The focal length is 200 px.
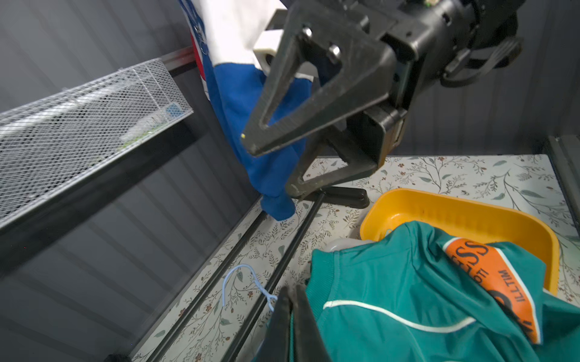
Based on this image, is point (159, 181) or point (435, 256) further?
point (159, 181)

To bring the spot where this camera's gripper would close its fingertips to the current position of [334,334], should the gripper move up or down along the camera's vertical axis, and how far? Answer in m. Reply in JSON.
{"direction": "down", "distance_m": 0.095}

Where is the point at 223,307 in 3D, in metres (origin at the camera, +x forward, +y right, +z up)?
(0.462, -0.152, -0.270)

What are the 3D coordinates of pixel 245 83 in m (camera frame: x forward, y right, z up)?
(0.226, -0.050, 0.102)

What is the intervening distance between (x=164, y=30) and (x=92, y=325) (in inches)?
25.41

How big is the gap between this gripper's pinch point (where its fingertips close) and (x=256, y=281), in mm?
421

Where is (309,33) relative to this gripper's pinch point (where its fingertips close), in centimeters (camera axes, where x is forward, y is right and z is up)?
(1.1, 1.0, 12.3)

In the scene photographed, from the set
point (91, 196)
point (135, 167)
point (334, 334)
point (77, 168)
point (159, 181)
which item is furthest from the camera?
point (159, 181)

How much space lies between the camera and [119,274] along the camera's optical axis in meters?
0.462

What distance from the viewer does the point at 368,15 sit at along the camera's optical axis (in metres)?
0.109

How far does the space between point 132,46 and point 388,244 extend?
62.2 centimetres

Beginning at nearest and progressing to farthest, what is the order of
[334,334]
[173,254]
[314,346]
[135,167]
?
[314,346] → [334,334] → [135,167] → [173,254]

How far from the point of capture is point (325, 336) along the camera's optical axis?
0.205m

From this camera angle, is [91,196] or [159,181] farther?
[159,181]

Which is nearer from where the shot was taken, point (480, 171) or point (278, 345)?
point (278, 345)

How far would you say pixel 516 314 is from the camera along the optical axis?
0.167 m

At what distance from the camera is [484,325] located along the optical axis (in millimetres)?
179

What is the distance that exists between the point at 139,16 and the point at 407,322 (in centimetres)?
71.2

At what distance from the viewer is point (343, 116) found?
9.9 cm

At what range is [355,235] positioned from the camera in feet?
1.562

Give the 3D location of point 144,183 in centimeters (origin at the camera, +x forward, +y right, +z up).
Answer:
(48.8, -35.0, -0.7)

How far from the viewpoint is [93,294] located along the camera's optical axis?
428 mm

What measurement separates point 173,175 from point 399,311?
0.554 metres

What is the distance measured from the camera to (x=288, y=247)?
1.559 feet

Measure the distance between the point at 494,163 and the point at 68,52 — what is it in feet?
3.012

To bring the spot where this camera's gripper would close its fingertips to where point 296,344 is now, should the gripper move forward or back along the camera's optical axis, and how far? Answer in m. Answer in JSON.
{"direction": "back", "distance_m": 0.032}

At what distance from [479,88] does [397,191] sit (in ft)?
1.048
